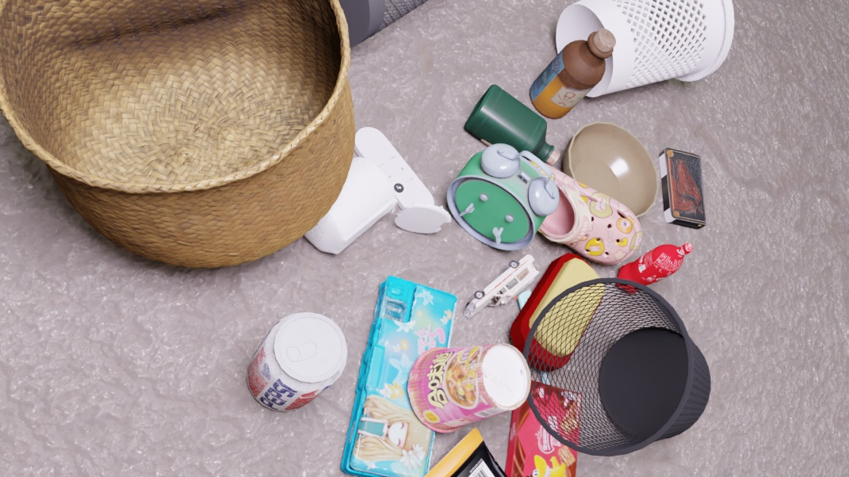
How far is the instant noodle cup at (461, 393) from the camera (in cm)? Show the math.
Opposite edges: (407, 386), (530, 386)
Actual size ≈ 13.4 cm
Size in the image = 530 - 407 = 123 px
Focal length ≈ 730 px
Distance = focal length * actual size / size in the image = 730 * 13.4 / 123 = 79.5 cm
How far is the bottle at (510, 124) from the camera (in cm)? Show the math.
Opposite edges: (476, 103), (558, 159)
Actual size ≈ 13.5 cm
Size in the image = sqrt((558 - 476)^2 + (159 - 103)^2) = 99 px
Distance = focal length * actual size / size in the image = 730 * 13.5 / 99 = 99.5 cm
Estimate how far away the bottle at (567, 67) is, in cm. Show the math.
Opposite edges: (612, 33), (536, 110)
Actual size ≈ 15.0 cm
Size in the image = sqrt((612 - 536)^2 + (110 - 33)^2) = 108 px
Distance = focal length * actual size / size in the image = 730 * 15.0 / 108 = 101.4 cm
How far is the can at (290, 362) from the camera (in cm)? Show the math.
Opposite edges: (250, 362), (346, 362)
Actual size ≈ 9.5 cm
Size in the image = 346 - 250 = 96 px
Distance = focal length * actual size / size in the image = 730 * 9.5 / 96 = 72.2 cm
